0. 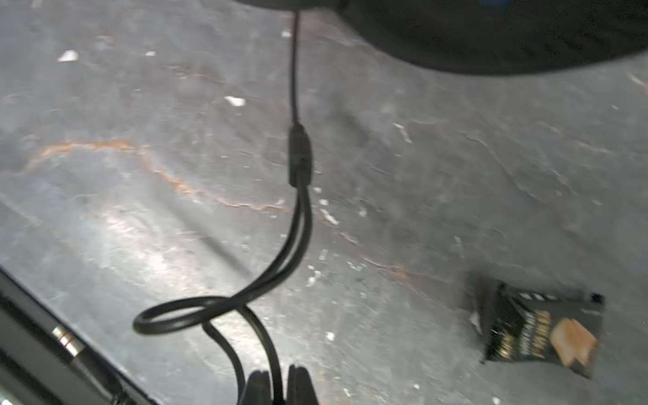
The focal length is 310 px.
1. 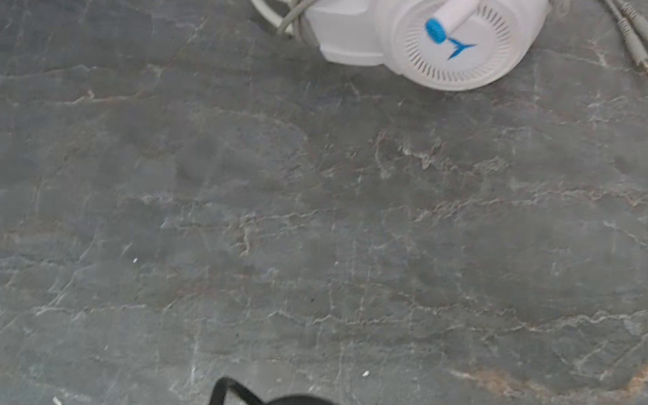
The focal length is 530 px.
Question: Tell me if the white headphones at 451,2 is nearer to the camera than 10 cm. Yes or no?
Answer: no

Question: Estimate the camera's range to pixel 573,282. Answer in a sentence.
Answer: Pixel 573,282 lies at roughly 26.9 cm from the camera.

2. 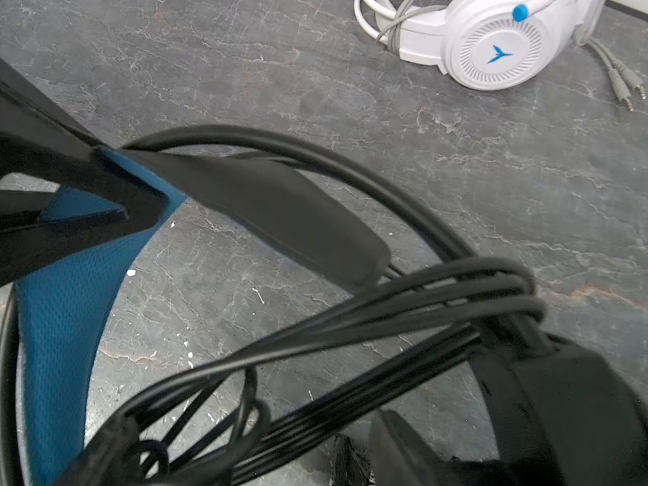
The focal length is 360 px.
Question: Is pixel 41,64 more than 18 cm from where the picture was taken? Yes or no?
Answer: yes

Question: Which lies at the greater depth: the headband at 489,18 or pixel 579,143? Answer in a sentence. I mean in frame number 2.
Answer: Of the pair the headband at 489,18 and pixel 579,143, the one farther out is pixel 579,143.

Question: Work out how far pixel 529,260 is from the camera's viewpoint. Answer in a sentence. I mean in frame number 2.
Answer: Pixel 529,260 sits 32.6 cm from the camera.

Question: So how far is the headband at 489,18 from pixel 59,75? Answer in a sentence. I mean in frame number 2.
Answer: The vector from the headband at 489,18 to pixel 59,75 has a length of 43.5 cm.

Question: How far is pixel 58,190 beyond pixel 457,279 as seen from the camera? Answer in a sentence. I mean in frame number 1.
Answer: The difference in camera distance, pixel 58,190 minus pixel 457,279, is 5.2 cm.

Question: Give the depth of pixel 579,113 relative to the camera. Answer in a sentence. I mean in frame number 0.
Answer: Pixel 579,113 lies at roughly 24.3 cm from the camera.

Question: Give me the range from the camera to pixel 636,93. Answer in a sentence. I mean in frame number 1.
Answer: Pixel 636,93 sits 30.6 cm from the camera.

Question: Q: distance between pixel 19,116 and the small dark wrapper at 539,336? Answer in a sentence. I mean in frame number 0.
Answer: Taking depth into account, pixel 19,116 and the small dark wrapper at 539,336 are 37.1 cm apart.

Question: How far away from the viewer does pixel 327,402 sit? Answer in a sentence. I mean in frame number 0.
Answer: The range from the camera to pixel 327,402 is 22.1 cm.

